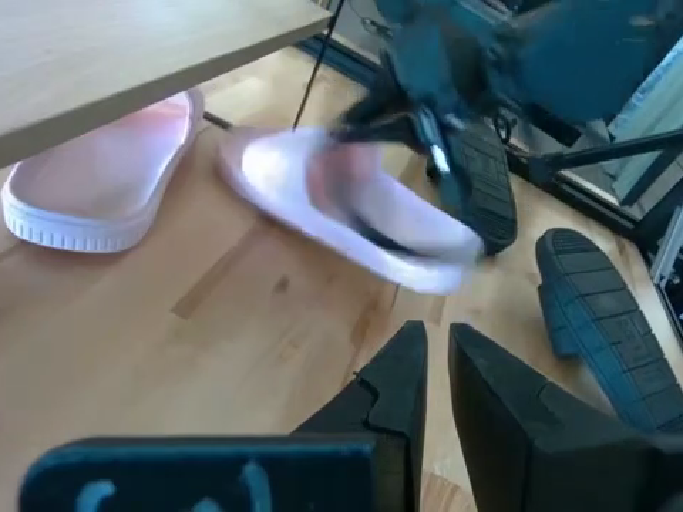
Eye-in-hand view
Since the black slide at (599,332) won't move, the pink slide at (81,196) must go to the right in the image to meet it.
Considering only the image's vertical axis, the way the pink slide at (81,196) lies from the black slide at (599,332) is up.
